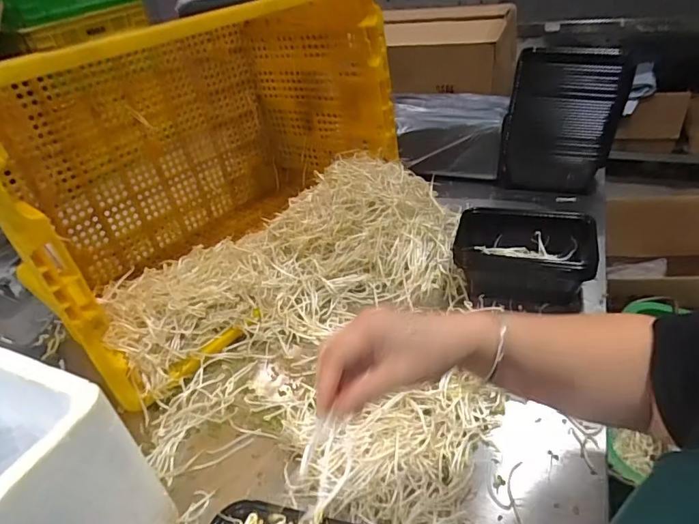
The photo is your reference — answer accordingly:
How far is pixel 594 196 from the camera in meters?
0.884

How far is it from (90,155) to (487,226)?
62.7 cm

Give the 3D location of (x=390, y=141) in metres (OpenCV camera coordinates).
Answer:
(0.070, -0.208, 0.823)

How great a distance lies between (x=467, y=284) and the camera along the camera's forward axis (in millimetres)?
704

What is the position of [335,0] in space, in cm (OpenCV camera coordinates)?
(-2.1, -38.5, 70.0)

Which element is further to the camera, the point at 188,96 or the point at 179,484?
the point at 188,96

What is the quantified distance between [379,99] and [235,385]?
1.674 feet

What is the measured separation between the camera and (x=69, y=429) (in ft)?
1.107

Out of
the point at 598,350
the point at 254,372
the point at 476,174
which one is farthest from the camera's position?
the point at 476,174

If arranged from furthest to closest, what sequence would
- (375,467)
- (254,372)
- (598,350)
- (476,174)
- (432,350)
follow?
(476,174)
(254,372)
(375,467)
(598,350)
(432,350)

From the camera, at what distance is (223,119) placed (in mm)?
922

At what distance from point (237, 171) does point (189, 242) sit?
188mm

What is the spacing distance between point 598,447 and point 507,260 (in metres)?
0.235

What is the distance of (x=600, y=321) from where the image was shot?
359 mm

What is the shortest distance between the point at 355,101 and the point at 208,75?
28.3cm

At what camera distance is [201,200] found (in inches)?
36.49

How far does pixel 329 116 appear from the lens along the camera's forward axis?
871mm

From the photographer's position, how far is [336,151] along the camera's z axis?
898mm

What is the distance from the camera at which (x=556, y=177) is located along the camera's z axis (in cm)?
89.1

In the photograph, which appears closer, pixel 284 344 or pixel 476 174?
pixel 284 344

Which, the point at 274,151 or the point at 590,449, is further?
the point at 274,151

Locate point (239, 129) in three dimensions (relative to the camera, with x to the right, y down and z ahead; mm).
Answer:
(-221, -265, 955)

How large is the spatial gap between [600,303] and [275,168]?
68.4cm
